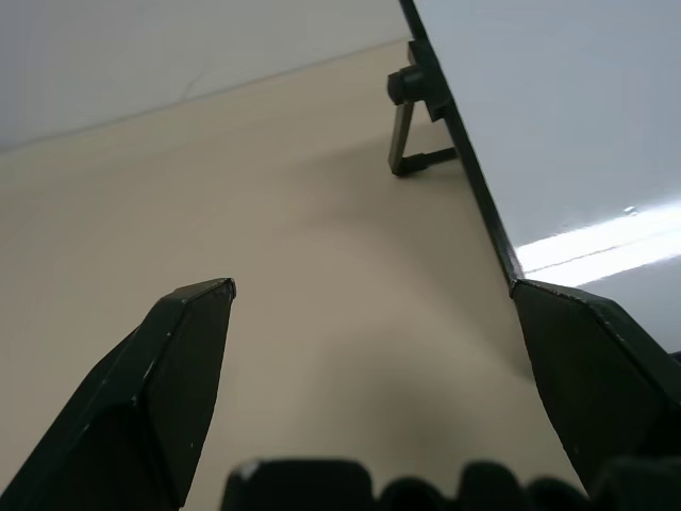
- Find the depth of the spot at pixel column 620, row 361. Give it in m.
= 0.066
- The spot at pixel column 520, row 240 is how far from the camera, in m?
= 0.151
- Can you tell how far the spot at pixel column 643, row 201 is from the camera, in m?
= 0.149
- which one closer to camera, the spot at pixel column 441, row 101 or the spot at pixel column 188, row 434?
= spot at pixel column 188, row 434
- What distance separates the spot at pixel column 183, row 471 from the camera, in m?
= 0.071
- please estimate depth for the spot at pixel column 613, row 447
Give it in m.
= 0.069
- Distance of the spot at pixel column 613, row 447 relative to the spot at pixel column 520, row 240, in m?
= 0.092
